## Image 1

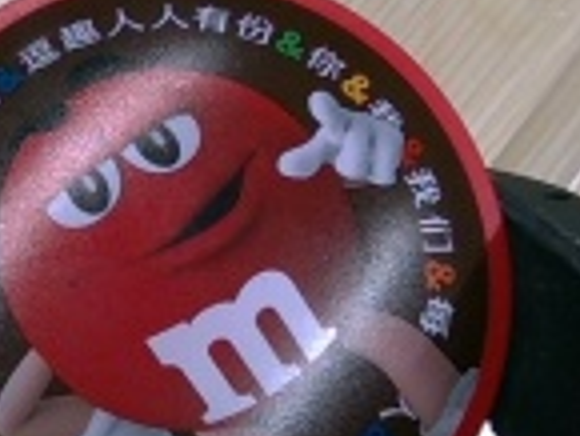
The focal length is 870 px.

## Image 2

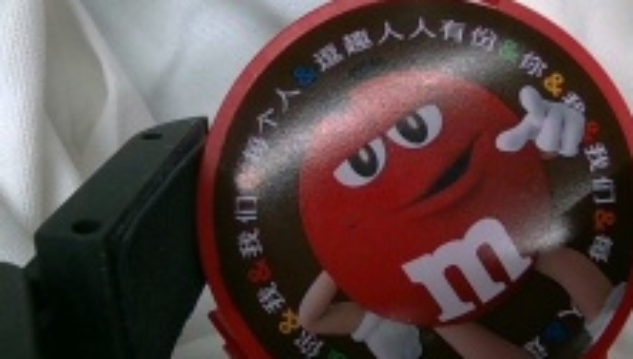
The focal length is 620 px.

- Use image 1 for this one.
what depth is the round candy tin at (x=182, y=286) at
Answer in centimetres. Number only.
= 7.4
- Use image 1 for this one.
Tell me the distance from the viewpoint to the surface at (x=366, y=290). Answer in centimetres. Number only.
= 7.9
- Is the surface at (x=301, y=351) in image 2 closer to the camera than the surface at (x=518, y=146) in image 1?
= Yes
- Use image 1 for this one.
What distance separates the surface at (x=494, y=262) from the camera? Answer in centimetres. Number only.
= 8.3
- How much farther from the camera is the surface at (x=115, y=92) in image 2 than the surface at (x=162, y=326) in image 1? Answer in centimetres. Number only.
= 8.5
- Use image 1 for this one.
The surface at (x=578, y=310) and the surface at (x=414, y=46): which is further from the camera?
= surface at (x=414, y=46)
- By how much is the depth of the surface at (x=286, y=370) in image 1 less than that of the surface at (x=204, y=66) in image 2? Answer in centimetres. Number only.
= 9.5
